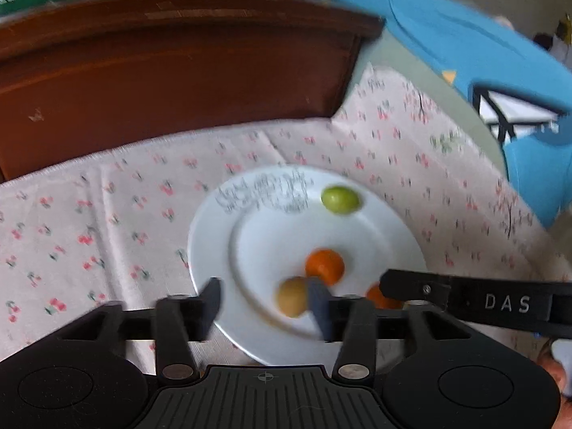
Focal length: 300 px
Is the green fruit located at (338, 199) too wide for the robot's fingers, which open to 5cm? (yes/no)
no
Hey, how would you shift the white plate located at (256, 230) so it ends up where the green fruit located at (338, 199) is? Use the camera's left/right, up/down and forward/back. I need it in cm.
7.5 right, 2.7 up, 1.6 forward
